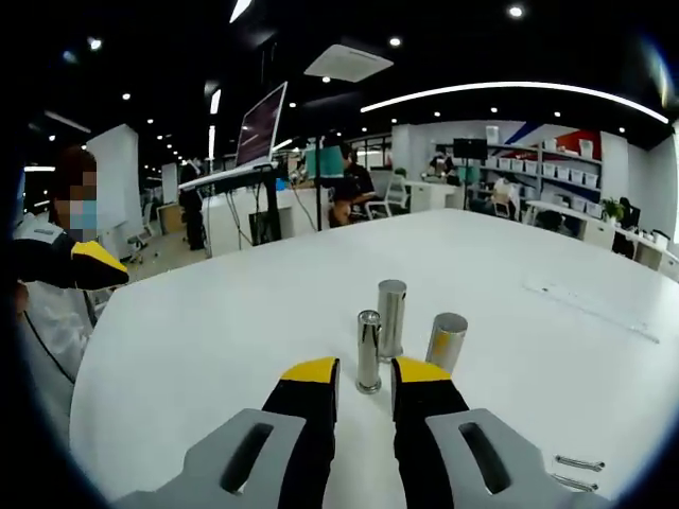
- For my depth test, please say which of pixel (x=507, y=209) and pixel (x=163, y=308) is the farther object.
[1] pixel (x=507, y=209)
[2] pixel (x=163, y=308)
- 1
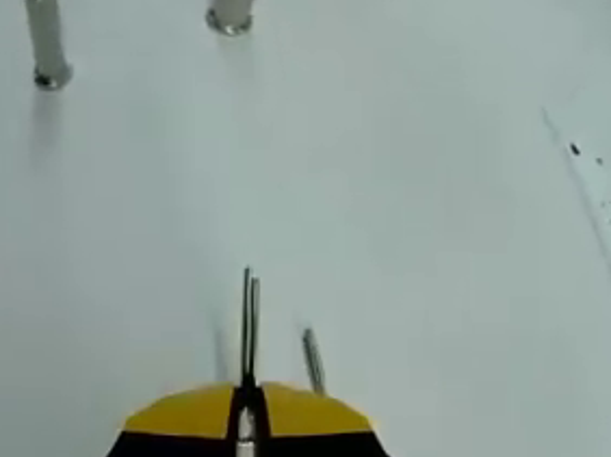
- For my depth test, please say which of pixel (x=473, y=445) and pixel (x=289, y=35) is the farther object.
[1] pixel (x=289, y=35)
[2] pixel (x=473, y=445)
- 1
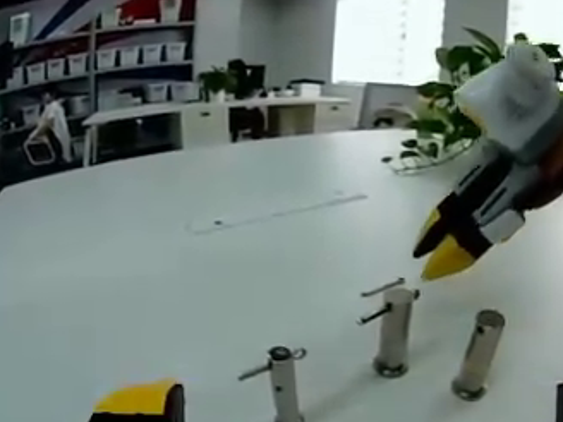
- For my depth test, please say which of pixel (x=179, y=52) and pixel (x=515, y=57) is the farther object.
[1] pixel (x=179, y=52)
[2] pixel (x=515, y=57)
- 1
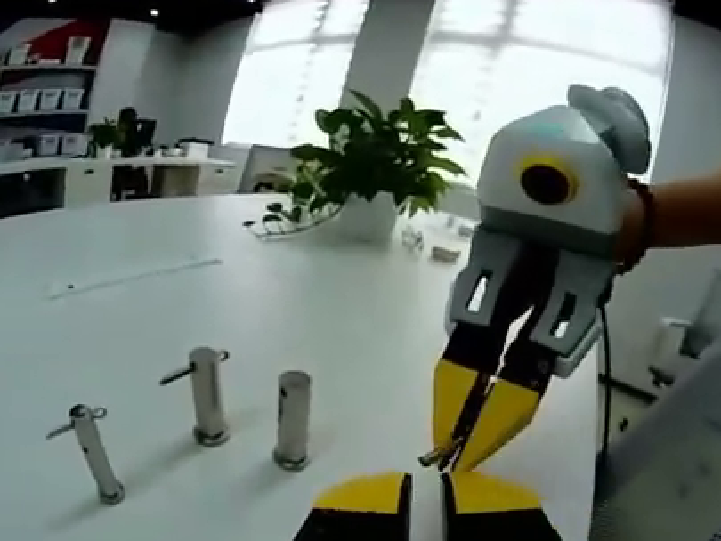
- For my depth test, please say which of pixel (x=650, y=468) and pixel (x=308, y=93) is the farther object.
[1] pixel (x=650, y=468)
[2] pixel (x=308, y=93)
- 2
